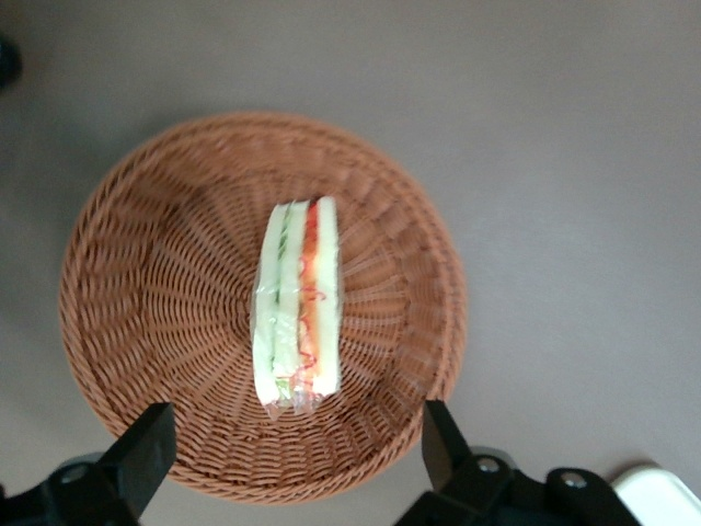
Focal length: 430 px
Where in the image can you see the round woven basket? 131,329
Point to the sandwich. 297,307
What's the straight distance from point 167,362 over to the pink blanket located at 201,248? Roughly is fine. I can't find the pink blanket in this picture.
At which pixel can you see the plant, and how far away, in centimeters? No plant in view, so I can't say.
